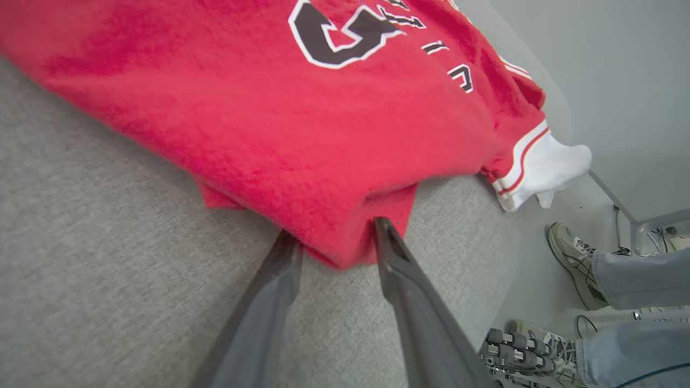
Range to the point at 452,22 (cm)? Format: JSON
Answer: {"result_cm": 22.9}
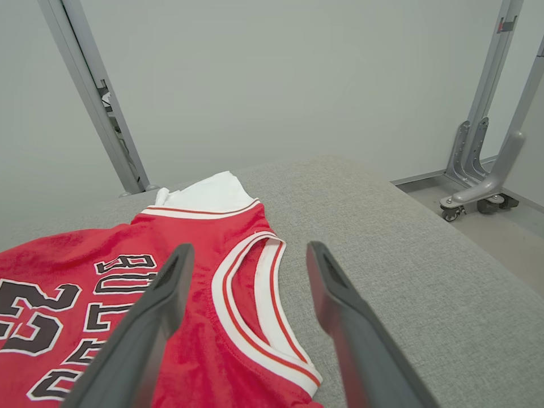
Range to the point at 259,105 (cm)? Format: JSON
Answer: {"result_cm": 71.6}
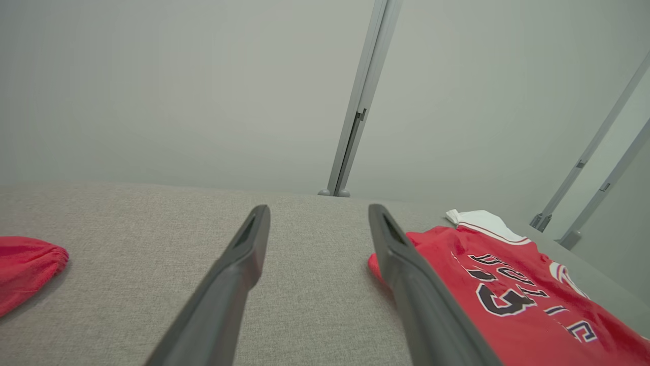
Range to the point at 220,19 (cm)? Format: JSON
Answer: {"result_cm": 52.3}
